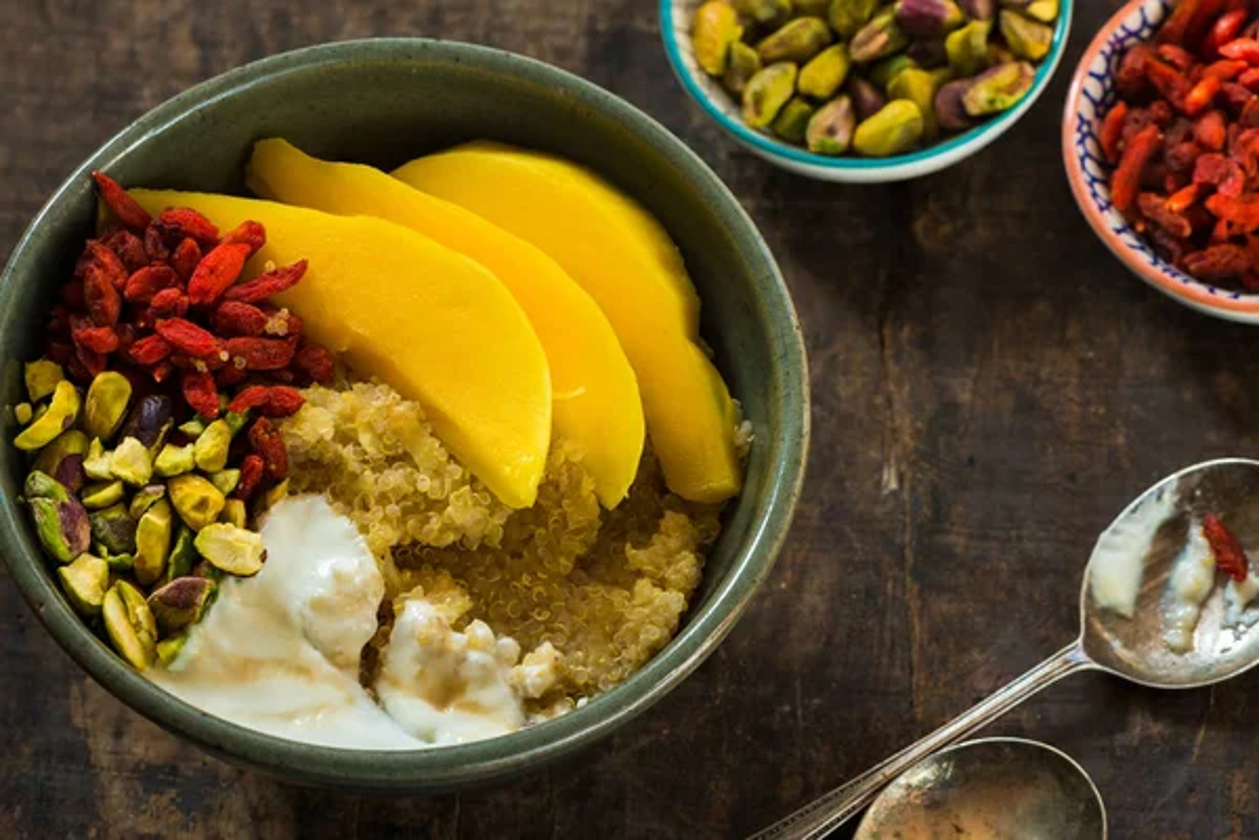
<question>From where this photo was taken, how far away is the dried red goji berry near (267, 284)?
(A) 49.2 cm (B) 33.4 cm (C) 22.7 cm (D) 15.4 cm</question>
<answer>(A)</answer>
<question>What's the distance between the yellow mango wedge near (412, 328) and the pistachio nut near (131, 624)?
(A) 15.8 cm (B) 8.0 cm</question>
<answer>(B)</answer>
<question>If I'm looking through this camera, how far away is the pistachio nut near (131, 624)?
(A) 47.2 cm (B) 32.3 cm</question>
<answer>(A)</answer>
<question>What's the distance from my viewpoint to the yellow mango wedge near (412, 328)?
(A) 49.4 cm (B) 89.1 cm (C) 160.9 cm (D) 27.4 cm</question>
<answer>(A)</answer>
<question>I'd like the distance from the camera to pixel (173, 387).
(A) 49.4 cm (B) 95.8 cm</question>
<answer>(A)</answer>
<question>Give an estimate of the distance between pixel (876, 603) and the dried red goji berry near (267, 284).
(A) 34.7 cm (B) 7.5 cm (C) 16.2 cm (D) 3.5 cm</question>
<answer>(C)</answer>
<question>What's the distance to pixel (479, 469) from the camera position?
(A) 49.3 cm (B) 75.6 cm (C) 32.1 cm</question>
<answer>(A)</answer>
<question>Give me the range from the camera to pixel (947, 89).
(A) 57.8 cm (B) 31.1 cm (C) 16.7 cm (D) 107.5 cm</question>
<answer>(A)</answer>
